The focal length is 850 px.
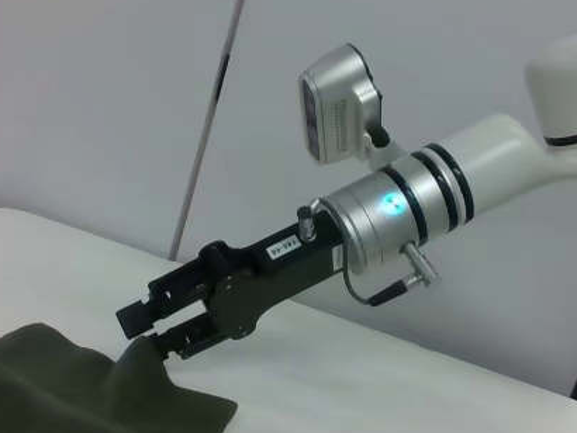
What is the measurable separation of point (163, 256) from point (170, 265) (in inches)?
1.29

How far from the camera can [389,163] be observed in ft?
1.90

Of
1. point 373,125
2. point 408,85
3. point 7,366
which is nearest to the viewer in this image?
point 7,366

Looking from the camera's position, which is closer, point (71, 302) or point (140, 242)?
point (71, 302)

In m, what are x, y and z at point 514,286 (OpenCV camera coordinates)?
(0.206, 0.064, 0.804)

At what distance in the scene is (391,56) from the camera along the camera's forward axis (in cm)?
77.7

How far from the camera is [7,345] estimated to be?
21.03 inches

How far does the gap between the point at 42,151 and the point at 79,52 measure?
0.10 meters

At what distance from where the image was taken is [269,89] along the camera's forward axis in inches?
31.48

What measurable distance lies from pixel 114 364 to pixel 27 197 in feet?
1.21

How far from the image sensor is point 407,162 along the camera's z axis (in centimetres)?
56.5

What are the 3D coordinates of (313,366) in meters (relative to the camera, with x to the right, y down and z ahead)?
(0.019, 0.118, 0.670)

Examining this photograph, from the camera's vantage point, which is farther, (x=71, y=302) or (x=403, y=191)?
(x=71, y=302)

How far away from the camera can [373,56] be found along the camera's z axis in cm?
77.9

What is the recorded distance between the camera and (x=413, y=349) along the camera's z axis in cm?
78.1

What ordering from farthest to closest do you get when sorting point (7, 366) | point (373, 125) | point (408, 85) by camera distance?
point (408, 85) → point (373, 125) → point (7, 366)

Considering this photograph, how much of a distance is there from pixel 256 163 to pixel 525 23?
26.3 centimetres

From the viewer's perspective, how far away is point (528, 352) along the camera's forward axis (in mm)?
813

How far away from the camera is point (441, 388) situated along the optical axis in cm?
70.4

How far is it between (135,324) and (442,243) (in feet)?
1.16

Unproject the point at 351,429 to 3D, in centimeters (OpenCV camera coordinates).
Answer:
(4.2, 14.4, 57.7)

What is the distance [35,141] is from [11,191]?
0.06 meters

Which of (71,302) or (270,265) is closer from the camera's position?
(270,265)
